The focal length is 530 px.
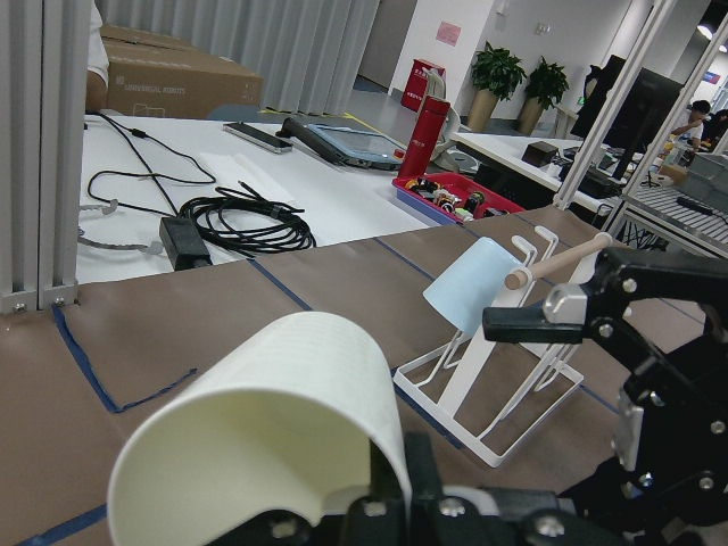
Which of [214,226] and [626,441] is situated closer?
[626,441]

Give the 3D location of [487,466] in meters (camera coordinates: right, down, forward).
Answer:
(0.111, 0.176, 0.484)

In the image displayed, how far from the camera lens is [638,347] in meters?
0.201

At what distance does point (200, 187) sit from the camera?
97.5 centimetres

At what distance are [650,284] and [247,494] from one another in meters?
0.163

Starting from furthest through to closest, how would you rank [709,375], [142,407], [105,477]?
[142,407] → [105,477] → [709,375]

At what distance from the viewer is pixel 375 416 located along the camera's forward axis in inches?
5.24

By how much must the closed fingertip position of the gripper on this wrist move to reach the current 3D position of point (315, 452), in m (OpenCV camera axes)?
(-0.031, 0.008, 0.035)

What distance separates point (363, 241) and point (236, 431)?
2.094ft

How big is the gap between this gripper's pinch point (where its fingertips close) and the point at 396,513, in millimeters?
49

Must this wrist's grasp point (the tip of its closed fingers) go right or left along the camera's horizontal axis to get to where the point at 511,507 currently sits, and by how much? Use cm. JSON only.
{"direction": "right", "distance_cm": 3.4}

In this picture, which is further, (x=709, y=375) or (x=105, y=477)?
(x=105, y=477)

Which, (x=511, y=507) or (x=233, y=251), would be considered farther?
(x=233, y=251)

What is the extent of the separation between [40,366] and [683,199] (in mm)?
2181

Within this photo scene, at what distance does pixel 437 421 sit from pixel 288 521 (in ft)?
1.400

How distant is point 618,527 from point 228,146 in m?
1.140

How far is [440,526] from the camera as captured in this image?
0.108 m

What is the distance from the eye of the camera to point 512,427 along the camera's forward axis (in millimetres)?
545

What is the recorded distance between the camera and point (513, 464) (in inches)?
19.63

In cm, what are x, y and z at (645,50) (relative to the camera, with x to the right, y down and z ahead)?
(60.5, -48.8, 114.2)

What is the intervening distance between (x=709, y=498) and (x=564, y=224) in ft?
3.571

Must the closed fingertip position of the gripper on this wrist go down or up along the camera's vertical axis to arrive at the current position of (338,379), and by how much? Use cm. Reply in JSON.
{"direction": "up", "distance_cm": 3.0}

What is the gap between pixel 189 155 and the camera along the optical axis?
3.558 ft

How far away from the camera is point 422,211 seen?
47.04 inches

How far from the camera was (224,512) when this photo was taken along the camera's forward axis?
165 millimetres

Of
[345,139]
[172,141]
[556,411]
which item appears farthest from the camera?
[345,139]

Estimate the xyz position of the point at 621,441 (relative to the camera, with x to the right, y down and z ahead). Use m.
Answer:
(0.103, 0.068, 0.214)
